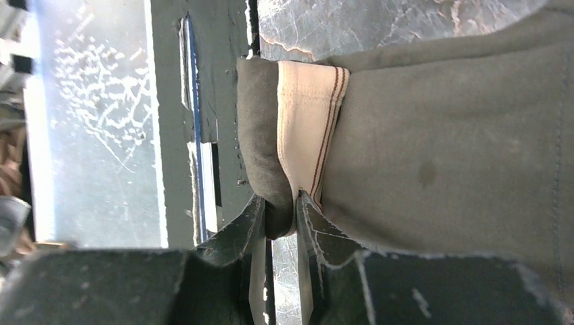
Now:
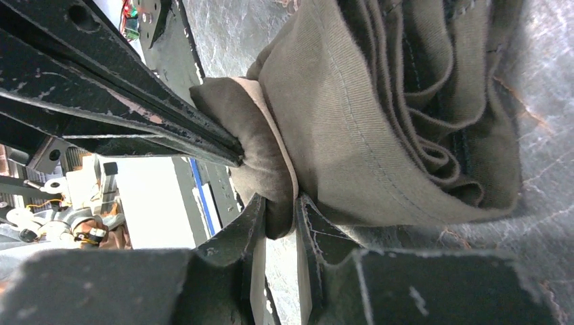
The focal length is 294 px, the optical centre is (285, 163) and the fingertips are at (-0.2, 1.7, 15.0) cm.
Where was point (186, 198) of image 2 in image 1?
[169, 149]
